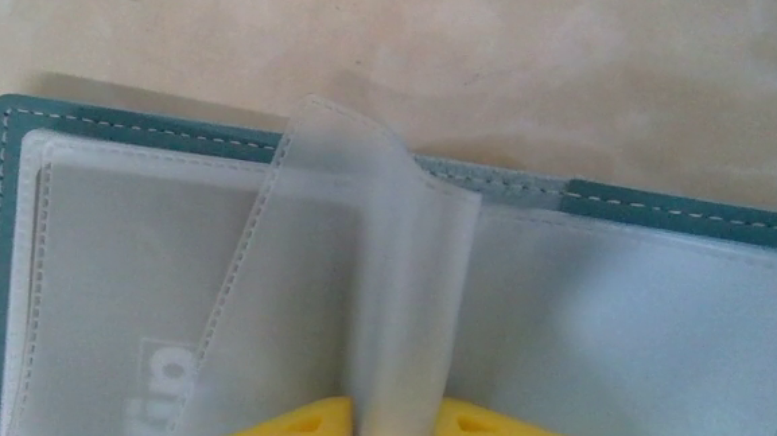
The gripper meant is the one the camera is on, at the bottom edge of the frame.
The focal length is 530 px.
Input: Align with the card holder at 630,326: left or right?
Output: Right.
Input: In the wrist-mounted camera's picture, how far above or below the tool's aim does the card holder at 630,326 appear?
Output: 21 mm up.
Input: Compute the depth of the card holder at 630,326 in camera coordinates.
Output: 85 mm.
